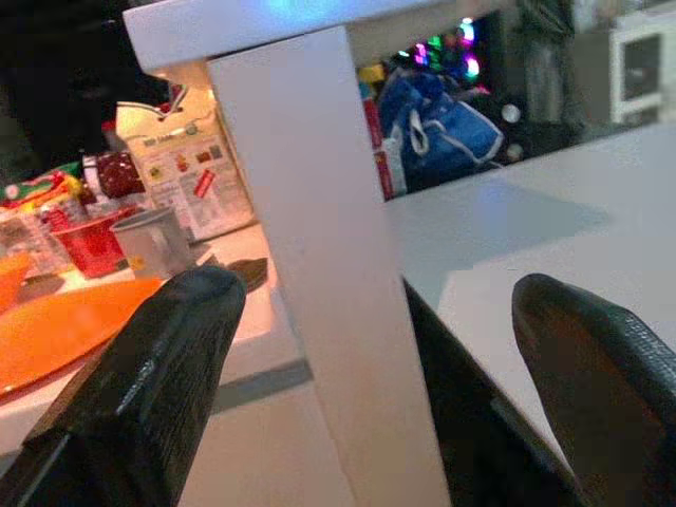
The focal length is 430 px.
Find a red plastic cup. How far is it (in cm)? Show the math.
Position in the image: (90, 238)
Endpoints: (94, 219), (112, 271)
Apparent size = √((112 − 94)² + (271 − 219)²) = 55 px
Physical size ≈ 8.0 cm
Depth = focal length × physical size ÷ apparent size = 430 × 8.0 ÷ 55 = 62.5 cm
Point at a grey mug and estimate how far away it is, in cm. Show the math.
Position in the image: (160, 242)
Endpoints: (127, 258), (182, 231)
Apparent size = √((182 − 127)² + (258 − 231)²) = 61 px
Physical size ≈ 7.4 cm
Depth = focal length × physical size ÷ apparent size = 430 × 7.4 ÷ 61 = 52.2 cm
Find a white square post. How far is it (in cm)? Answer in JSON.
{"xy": [317, 264], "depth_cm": 32.7}
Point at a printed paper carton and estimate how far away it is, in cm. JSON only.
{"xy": [186, 168], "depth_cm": 61.8}
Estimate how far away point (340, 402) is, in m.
0.372
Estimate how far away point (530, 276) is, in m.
0.096
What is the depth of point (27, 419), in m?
0.334
